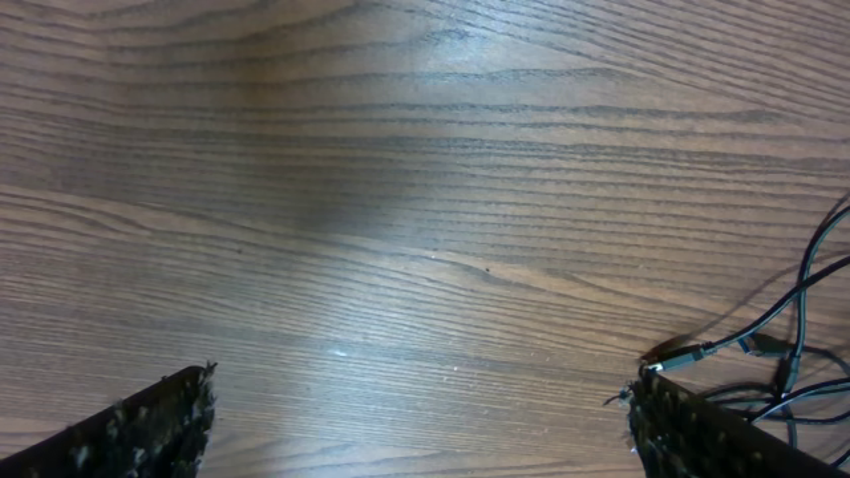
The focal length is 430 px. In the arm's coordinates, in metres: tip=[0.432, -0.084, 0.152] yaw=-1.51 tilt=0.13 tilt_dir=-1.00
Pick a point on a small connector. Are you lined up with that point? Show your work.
Small connector: pixel (674, 359)
Spot straight below the gripper: (391, 192)
Gap right in the image ≈ 0.200 m
Gap up in the image ≈ -0.126 m
Image right, in the arm's axes = (cos(yaw), sin(yaw)) = (cos(-1.51), sin(-1.51)) = (0.061, -0.998)
Image up, in the arm's axes = (-sin(yaw), cos(yaw)) = (0.998, 0.061)
Move = gap right × image right + gap up × image up = 0.200 × (0.061, -0.998) + (-0.126) × (0.998, 0.061) = (-0.114, -0.207) m
New position = tip + move = (0.432, -0.084) + (-0.114, -0.207) = (0.318, -0.291) m
Distance to move = √((-0.114)² + (-0.207)²) = 0.236 m
Lined up (within 0.02 m)? 0.236 ≥ 0.02, so no
